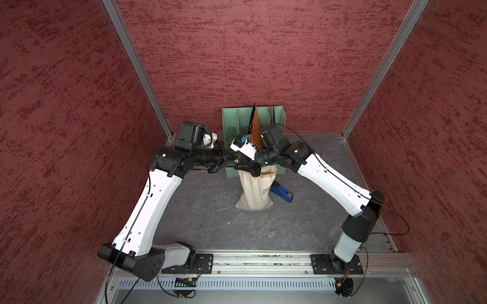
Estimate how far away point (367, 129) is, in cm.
105.8
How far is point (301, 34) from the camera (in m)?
0.800
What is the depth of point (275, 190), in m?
0.943
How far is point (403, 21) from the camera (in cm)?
76.8
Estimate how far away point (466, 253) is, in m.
0.572
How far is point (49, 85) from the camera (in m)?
0.515
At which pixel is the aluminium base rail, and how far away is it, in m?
(232, 270), 0.744 m
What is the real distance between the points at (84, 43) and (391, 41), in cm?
122.2
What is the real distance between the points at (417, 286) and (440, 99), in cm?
72.2
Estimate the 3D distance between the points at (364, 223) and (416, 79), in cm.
68.9
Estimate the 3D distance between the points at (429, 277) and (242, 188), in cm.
77.8
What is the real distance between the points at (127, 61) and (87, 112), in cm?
35.2
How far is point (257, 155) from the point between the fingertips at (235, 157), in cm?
8.8
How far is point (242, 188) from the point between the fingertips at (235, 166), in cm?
10.8
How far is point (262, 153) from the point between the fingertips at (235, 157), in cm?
10.9
